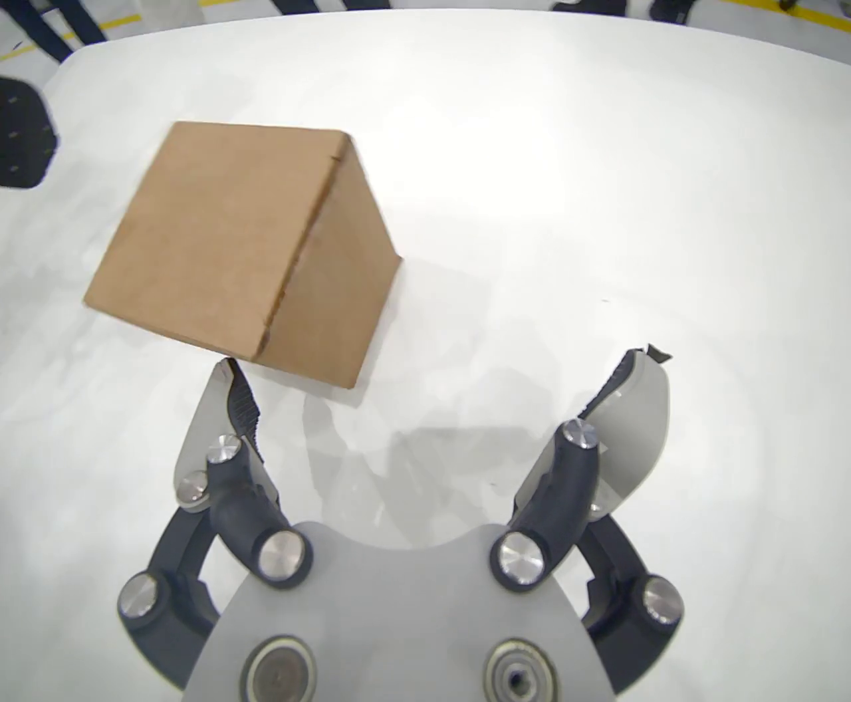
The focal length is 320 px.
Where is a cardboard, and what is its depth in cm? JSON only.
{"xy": [252, 244], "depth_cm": 10.0}
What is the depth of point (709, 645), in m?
0.113
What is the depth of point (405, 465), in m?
0.155
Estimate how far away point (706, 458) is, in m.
0.134
